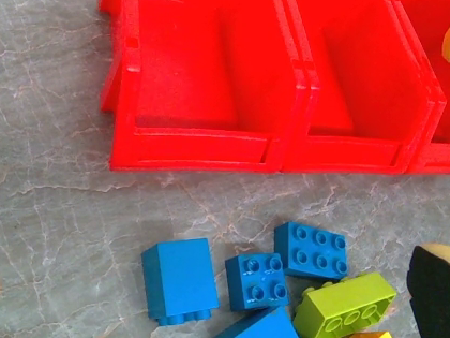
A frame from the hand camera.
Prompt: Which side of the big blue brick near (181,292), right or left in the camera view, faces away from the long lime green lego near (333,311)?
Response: Left

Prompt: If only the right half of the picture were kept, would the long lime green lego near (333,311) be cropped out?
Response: No

